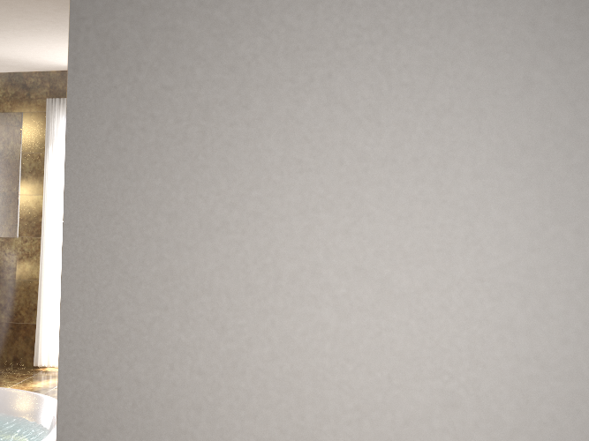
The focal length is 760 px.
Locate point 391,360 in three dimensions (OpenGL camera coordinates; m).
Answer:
(0.26, -0.37, -2.20)

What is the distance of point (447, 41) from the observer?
6.96ft

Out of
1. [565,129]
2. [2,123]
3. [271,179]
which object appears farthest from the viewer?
[2,123]

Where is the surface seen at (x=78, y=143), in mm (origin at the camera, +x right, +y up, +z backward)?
(-669, 235, -2320)

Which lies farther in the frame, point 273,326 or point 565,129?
point 273,326

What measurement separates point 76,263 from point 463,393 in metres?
1.16

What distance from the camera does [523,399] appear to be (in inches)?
84.5

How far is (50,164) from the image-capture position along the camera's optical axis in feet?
21.1

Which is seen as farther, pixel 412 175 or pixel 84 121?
pixel 84 121

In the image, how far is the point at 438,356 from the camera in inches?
85.6

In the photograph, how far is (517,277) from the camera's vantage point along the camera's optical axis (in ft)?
6.98

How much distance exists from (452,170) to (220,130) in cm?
67

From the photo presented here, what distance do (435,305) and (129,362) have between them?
2.96ft

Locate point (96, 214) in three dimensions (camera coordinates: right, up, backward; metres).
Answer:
(-0.60, 0.02, -2.32)

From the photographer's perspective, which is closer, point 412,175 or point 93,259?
point 412,175

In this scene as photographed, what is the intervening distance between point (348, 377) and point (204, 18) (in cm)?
111

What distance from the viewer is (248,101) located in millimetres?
2225

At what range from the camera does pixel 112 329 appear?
7.64ft

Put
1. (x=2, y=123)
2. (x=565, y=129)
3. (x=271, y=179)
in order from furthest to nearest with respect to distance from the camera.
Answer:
(x=2, y=123)
(x=271, y=179)
(x=565, y=129)

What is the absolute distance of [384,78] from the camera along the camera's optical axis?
2.16 metres

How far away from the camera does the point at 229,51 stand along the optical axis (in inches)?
87.7

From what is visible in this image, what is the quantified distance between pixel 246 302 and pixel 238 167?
15.3 inches

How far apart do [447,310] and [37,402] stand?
140 inches
